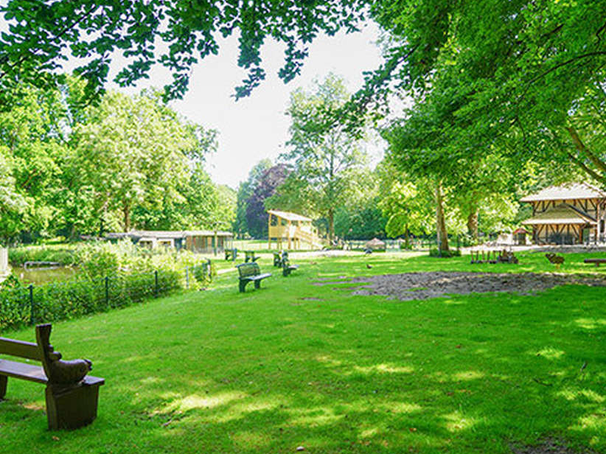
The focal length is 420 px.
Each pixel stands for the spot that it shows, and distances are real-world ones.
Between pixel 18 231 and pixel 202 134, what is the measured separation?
73.7 ft

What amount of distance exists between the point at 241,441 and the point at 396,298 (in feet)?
30.7

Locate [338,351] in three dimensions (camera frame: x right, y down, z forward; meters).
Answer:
(0.67, 2.21, 7.23)

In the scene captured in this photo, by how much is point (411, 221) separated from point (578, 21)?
27628 mm

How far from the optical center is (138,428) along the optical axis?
4732mm

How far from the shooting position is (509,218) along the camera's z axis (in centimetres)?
3543

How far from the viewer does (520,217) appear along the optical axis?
51689 mm

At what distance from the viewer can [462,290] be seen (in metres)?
13.9

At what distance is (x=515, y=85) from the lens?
8.37 metres

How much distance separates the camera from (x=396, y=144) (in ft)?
41.6

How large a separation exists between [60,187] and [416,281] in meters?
46.6

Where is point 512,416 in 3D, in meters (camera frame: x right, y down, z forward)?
(2.31, 2.08, 4.34)

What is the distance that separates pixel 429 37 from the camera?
7.33 m

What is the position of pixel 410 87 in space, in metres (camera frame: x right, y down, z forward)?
(2.22, -2.80, 8.45)

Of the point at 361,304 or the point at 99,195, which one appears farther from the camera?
the point at 99,195

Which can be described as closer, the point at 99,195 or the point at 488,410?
the point at 488,410

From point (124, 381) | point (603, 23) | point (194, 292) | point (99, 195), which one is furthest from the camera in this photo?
point (99, 195)

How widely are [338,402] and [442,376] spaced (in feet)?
5.50

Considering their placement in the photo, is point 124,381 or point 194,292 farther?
point 194,292

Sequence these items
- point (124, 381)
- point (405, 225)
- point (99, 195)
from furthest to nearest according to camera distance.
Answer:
point (99, 195)
point (405, 225)
point (124, 381)

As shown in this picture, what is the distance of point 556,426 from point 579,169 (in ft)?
69.4

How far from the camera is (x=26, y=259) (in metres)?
38.6

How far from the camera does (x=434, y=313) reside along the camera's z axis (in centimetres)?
1020
